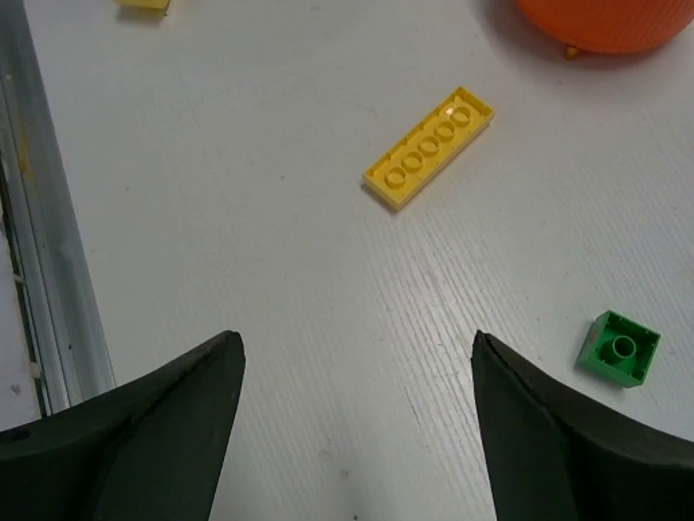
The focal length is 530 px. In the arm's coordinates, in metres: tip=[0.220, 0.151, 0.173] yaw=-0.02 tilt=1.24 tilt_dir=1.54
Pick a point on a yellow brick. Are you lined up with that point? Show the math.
Yellow brick: at (430, 145)
Going straight down, the gripper lands at: (360, 413)
Error right in the image: about 0.043 m
Error up in the image: about 0.172 m
Image right, in the arm's axes = (cos(yaw), sin(yaw)) = (cos(-0.02), sin(-0.02)) = (1.000, -0.020)
Image up, in the arm's axes = (-sin(yaw), cos(yaw)) = (0.020, 1.000)
Move = error right * image right + error up * image up = 0.043 * (1.000, -0.020) + 0.172 * (0.020, 1.000) = (0.046, 0.171) m
Target = tip + move = (0.220, 0.151) + (0.046, 0.171) = (0.266, 0.322) m
Distance to move = sqrt(0.046^2 + 0.171^2) = 0.177 m
Lined up (within 0.02 m)? 0.177 >= 0.02, so no
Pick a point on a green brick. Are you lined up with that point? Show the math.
Green brick: at (618, 349)
Going straight down, the gripper lands at: (360, 413)
Error right in the image: about 0.149 m
Error up in the image: about 0.035 m
Image right, in the arm's axes = (cos(yaw), sin(yaw)) = (cos(-0.02), sin(-0.02)) = (1.000, -0.020)
Image up, in the arm's axes = (-sin(yaw), cos(yaw)) = (0.020, 1.000)
Move = error right * image right + error up * image up = 0.149 * (1.000, -0.020) + 0.035 * (0.020, 1.000) = (0.150, 0.032) m
Target = tip + move = (0.220, 0.151) + (0.150, 0.032) = (0.370, 0.183) m
Distance to move = sqrt(0.150^2 + 0.032^2) = 0.153 m
Lined up (within 0.02 m)? 0.153 >= 0.02, so no
